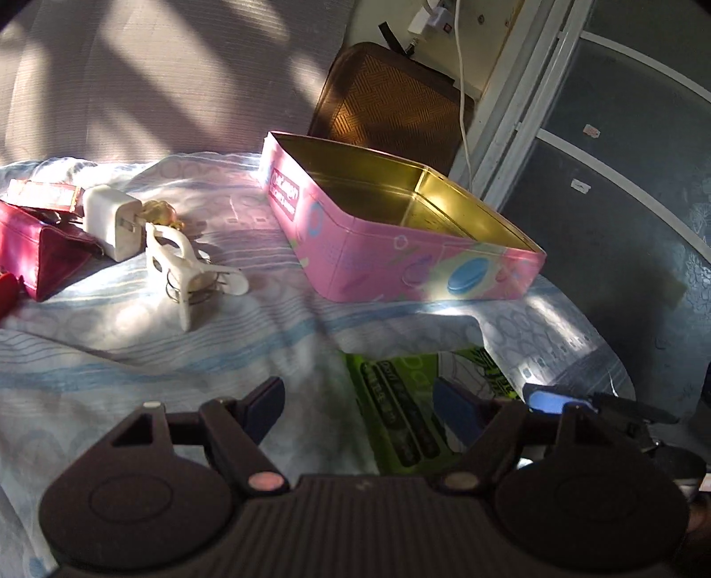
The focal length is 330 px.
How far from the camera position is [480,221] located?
47.7 centimetres

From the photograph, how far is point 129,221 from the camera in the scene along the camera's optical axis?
0.639 feet

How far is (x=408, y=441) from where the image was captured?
0.154m

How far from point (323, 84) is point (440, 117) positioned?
0.253m

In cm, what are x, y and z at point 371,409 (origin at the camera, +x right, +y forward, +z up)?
(0.4, 16.7, -5.4)

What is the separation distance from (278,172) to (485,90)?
559 mm

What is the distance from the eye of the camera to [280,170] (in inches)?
13.18

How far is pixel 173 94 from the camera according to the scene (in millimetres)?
318

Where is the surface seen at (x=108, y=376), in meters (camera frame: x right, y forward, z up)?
(-0.131, 0.129, -0.036)

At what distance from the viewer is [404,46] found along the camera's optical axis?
43.8cm

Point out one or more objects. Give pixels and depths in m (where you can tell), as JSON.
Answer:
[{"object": "dark red pouch", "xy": [40, 248]}, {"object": "small gold trinket", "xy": [162, 210], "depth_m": 0.225}, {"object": "white charger plug", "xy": [111, 218], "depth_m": 0.180}, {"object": "red-and-white wrapper", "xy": [41, 193]}, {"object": "white spring clip", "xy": [186, 270], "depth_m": 0.190}]

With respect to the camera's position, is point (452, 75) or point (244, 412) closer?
point (244, 412)

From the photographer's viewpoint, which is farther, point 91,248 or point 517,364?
point 517,364

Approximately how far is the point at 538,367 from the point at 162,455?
0.313m

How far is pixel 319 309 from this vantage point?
24.1cm

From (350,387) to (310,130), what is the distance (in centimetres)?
43.4

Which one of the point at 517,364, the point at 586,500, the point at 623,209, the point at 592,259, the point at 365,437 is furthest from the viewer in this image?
the point at 592,259

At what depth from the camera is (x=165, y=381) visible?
0.145 meters
